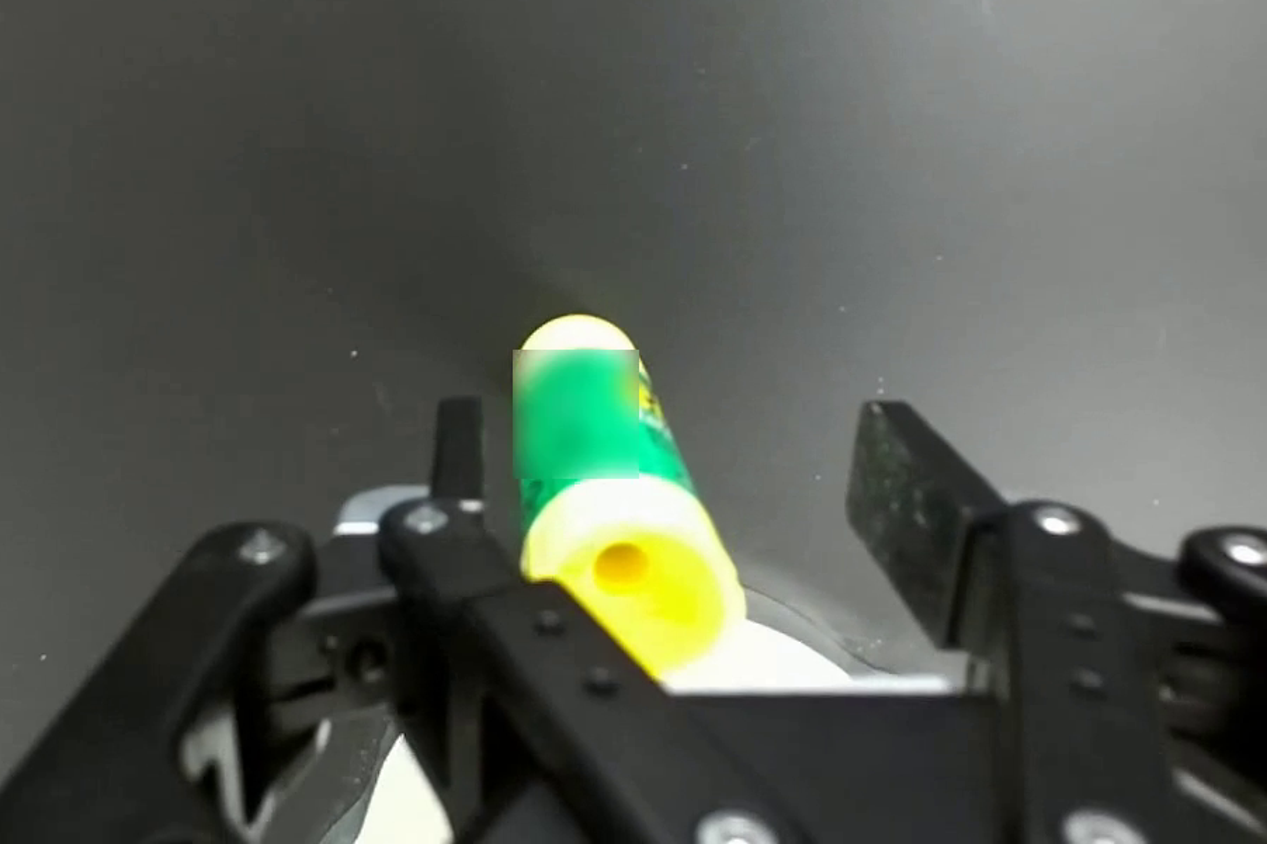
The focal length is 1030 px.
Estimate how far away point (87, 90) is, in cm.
23.6
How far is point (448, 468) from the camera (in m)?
0.139
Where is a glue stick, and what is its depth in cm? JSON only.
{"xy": [618, 532], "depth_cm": 14.6}
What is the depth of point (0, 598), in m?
0.273
